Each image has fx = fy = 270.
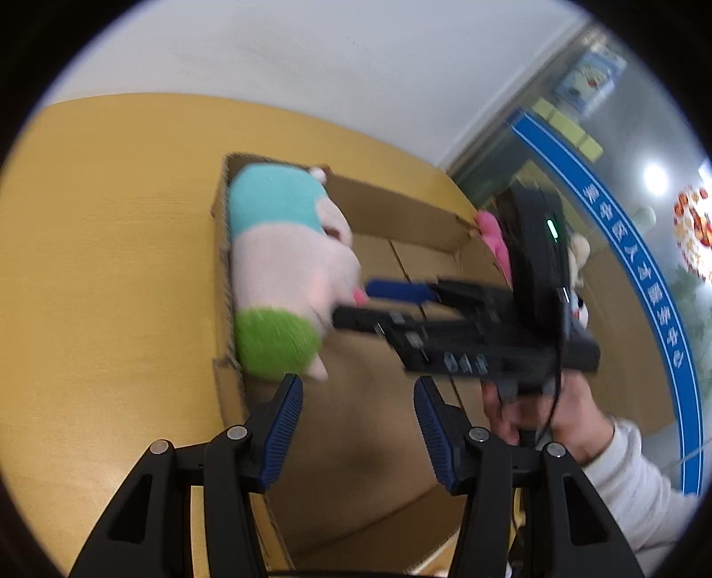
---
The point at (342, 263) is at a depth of 19cm.
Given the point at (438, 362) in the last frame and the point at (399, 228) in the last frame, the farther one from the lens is the point at (399, 228) in the last frame.
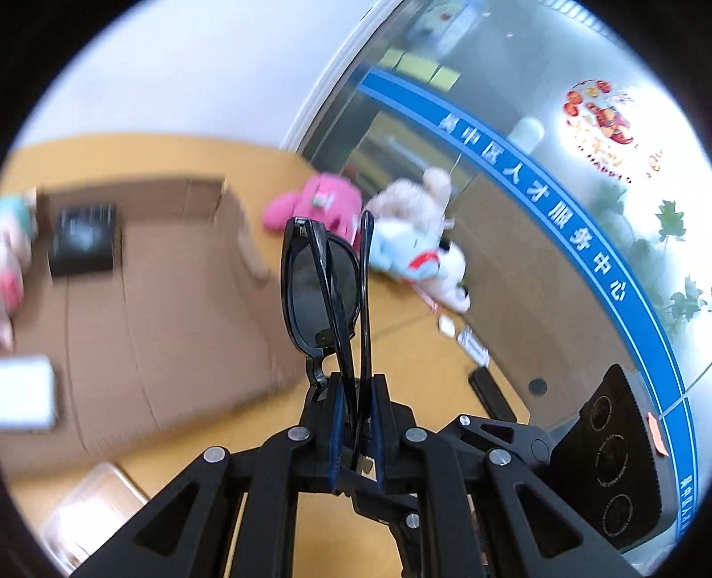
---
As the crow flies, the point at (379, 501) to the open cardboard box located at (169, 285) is 33cm.
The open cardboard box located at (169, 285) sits 29cm from the camera.
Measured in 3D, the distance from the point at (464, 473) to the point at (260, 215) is 54cm.
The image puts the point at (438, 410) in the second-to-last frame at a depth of 9cm.
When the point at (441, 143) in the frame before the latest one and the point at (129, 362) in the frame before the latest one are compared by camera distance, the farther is the point at (441, 143) in the frame before the latest one.
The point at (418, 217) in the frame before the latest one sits 39cm from the camera.
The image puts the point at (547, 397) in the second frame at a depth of 58cm.
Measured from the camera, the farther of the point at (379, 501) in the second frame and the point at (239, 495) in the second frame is the point at (379, 501) in the second frame.
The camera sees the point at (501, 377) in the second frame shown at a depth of 62cm.
